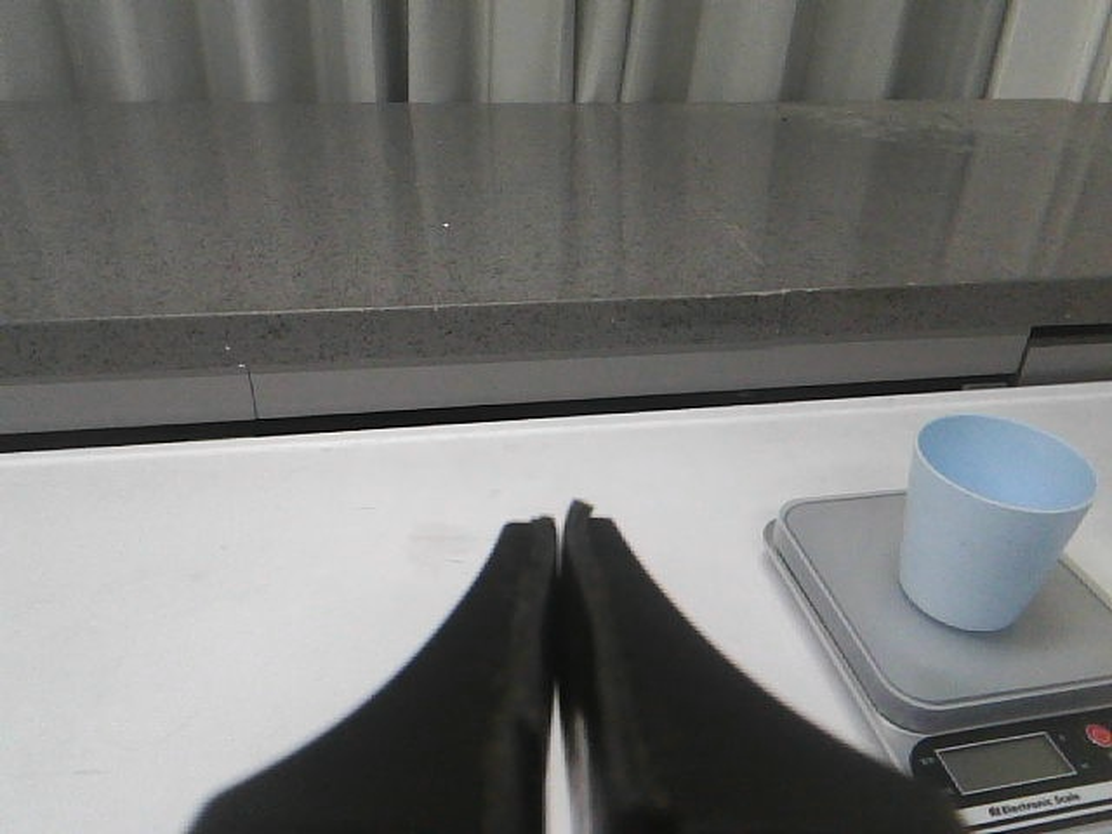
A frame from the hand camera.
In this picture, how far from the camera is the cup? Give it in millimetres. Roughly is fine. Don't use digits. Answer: Three hundred sixty-seven millimetres.
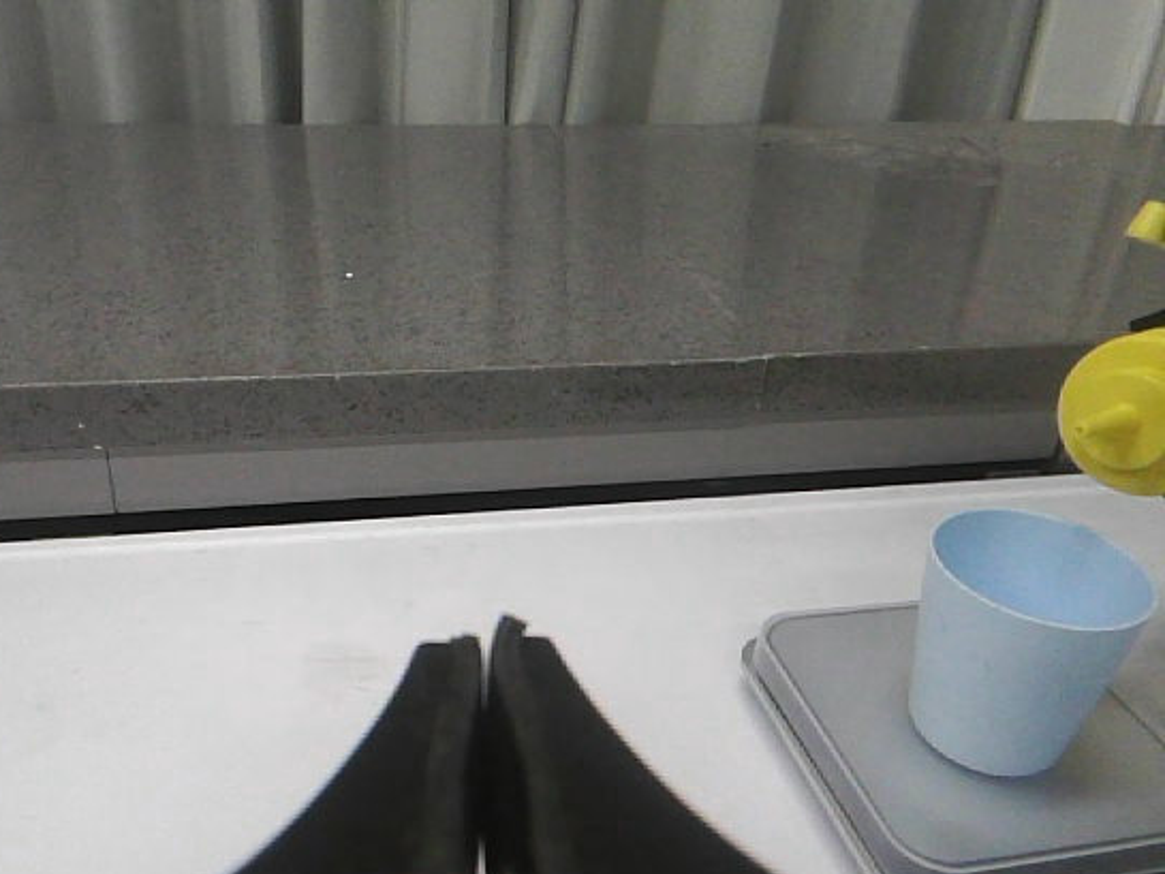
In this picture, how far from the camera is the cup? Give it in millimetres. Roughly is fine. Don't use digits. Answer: Three hundred sixty-eight millimetres.
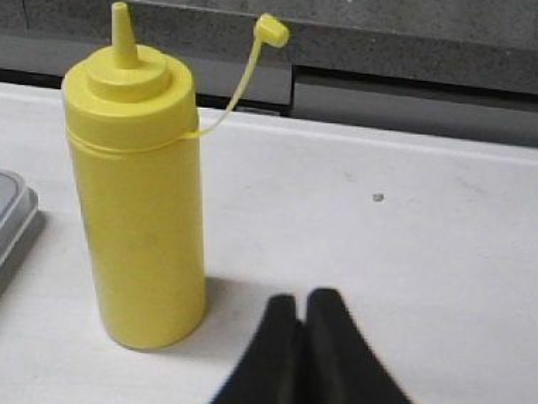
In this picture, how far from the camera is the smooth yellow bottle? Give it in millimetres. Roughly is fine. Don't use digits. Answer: Three hundred five millimetres.
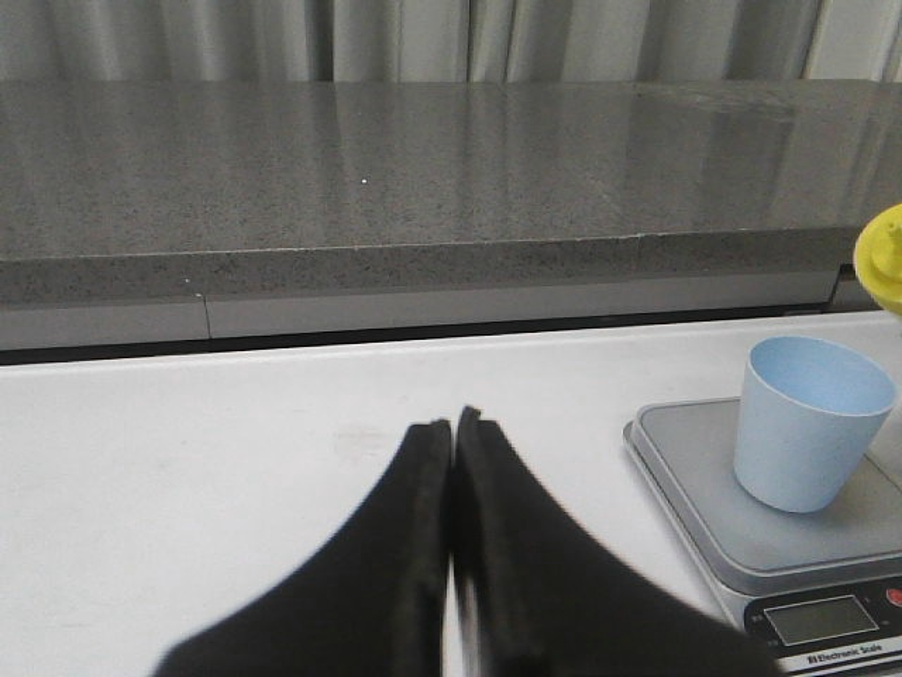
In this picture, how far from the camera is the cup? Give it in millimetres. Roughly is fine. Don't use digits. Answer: Three hundred seventy-seven millimetres.
